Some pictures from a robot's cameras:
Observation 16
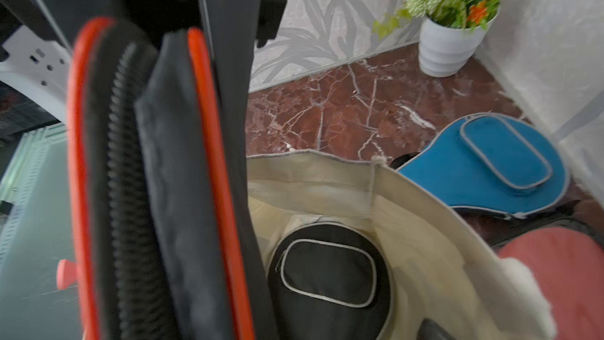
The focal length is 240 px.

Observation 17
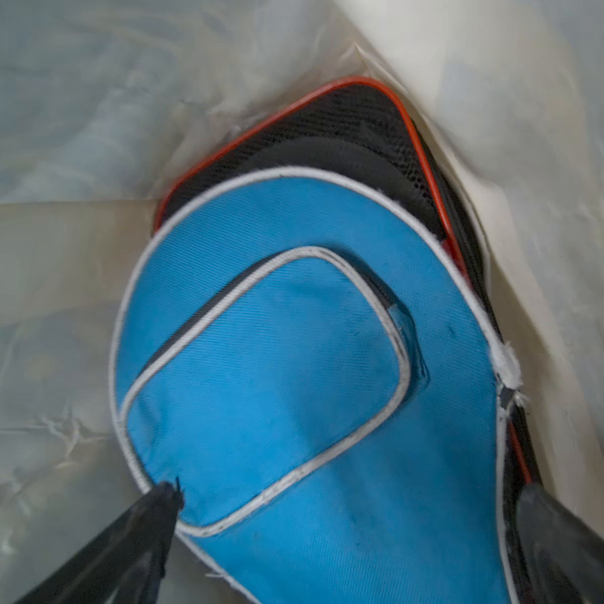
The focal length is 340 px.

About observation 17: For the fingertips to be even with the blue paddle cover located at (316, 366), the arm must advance 5.7 cm.
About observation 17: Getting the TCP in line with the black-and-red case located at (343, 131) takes 0.2 cm to the left and 8.5 cm up.
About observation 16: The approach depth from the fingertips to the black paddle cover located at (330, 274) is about 22.2 cm.
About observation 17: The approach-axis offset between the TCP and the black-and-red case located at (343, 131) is 10.5 cm.
